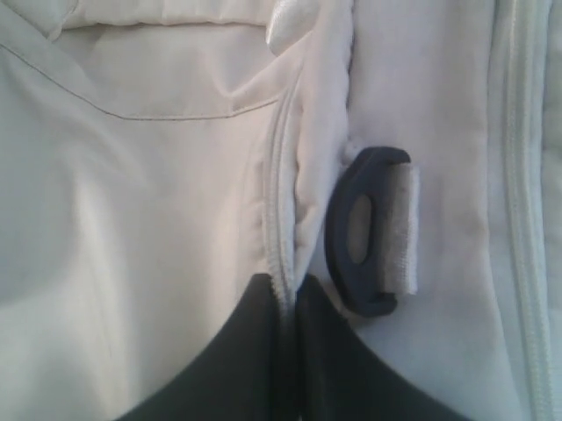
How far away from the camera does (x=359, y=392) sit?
2.61 inches

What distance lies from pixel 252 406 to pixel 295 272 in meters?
0.051

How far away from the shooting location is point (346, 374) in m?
0.072

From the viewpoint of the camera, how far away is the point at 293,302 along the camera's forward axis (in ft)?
0.349

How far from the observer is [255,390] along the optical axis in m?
0.067

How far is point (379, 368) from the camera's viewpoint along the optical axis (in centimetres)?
7.4

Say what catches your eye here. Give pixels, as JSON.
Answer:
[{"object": "black ring", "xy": [360, 231]}]

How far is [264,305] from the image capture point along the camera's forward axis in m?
0.097

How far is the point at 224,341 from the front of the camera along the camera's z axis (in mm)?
83

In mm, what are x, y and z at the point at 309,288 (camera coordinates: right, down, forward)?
(7, 24, 106)

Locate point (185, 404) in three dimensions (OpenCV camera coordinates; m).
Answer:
(-0.013, 0.031, 0.063)

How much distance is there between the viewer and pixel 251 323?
8.9 cm

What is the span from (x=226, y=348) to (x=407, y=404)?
0.033 metres

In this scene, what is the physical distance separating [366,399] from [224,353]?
0.089ft
